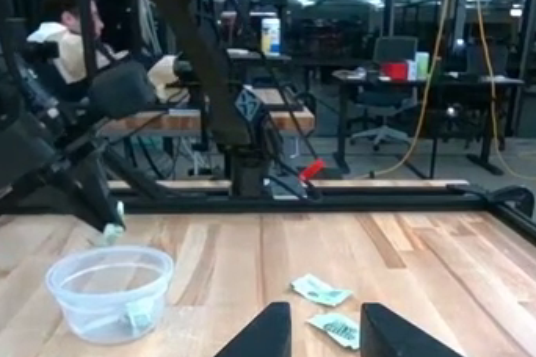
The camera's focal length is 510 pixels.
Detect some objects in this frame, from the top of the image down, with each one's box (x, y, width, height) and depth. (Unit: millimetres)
black office chair: [349, 36, 68, 114]; 3586 mm
black office chair: [447, 42, 62, 108]; 3619 mm
clear plastic container: [45, 246, 129, 98]; 403 mm

